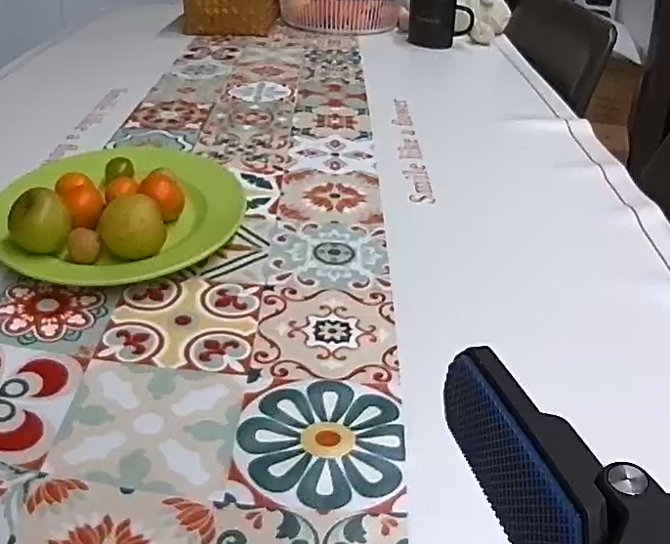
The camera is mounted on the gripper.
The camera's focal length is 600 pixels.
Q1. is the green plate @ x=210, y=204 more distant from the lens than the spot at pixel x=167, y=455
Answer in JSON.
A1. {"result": true}

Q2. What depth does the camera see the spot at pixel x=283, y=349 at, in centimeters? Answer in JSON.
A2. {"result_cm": 37.9}

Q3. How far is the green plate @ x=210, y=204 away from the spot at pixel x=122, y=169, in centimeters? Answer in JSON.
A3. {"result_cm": 9.3}

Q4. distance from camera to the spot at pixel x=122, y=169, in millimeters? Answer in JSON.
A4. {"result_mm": 507}

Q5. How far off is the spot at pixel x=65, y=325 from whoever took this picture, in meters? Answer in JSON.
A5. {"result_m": 0.372}

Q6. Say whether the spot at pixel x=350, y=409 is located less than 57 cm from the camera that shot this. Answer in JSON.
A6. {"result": true}

